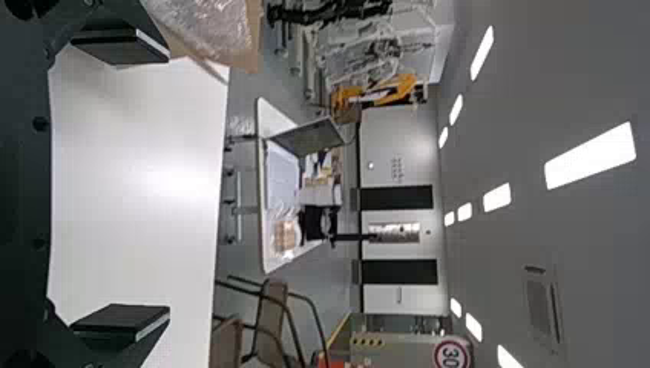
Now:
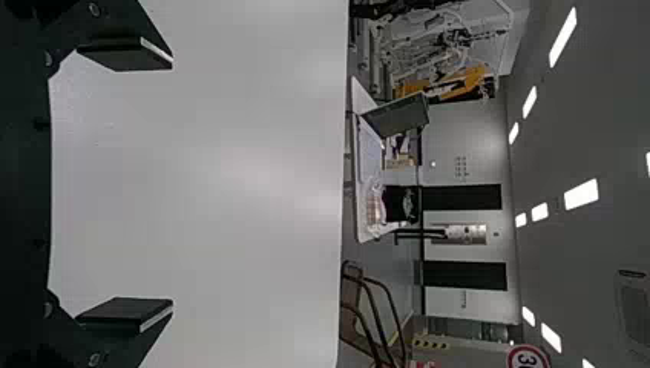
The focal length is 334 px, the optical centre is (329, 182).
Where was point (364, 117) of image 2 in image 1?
[273, 140]
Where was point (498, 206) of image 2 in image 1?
[430, 205]
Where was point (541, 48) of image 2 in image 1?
[465, 61]
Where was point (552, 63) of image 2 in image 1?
[473, 77]
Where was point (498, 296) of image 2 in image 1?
[431, 290]
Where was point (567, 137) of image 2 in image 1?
[487, 144]
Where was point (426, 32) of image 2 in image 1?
[360, 40]
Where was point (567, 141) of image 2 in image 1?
[487, 148]
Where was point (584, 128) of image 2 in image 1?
[500, 136]
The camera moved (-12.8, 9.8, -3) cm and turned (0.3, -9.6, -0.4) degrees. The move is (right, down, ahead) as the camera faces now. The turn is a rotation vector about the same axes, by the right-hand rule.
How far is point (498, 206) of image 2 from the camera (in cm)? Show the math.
In image 1: (430, 205)
Lens distortion: small
Corrected for the turn = (430, 205) rotated by (-0.3, 9.6, 0.4) degrees = (495, 209)
Disparity in x = 495 − 498 = -3 px, too small to triangulate
Depth ≈ 750.9 cm
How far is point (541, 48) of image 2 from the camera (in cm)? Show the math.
In image 1: (465, 61)
Lens distortion: small
Corrected for the turn = (465, 61) rotated by (-0.3, 9.6, 0.4) degrees = (536, 54)
Disparity in y = 54 − 48 = 6 px, too small to triangulate
Depth ≈ 561.3 cm
